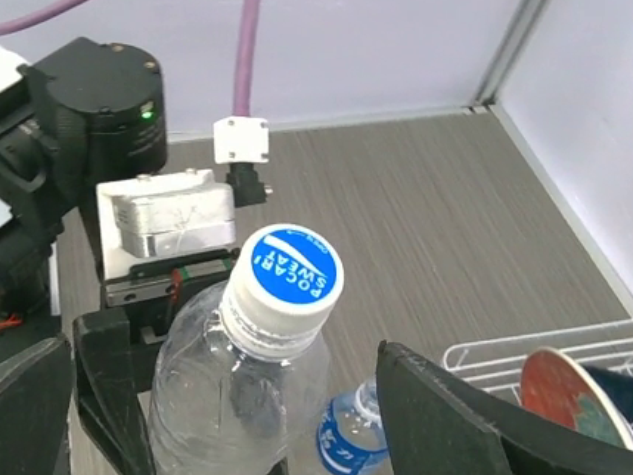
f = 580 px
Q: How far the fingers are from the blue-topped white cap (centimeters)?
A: approx 2.5 centimeters
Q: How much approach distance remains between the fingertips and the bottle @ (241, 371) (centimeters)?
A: I'd say 1.2 centimeters.
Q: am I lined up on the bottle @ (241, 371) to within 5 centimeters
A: yes
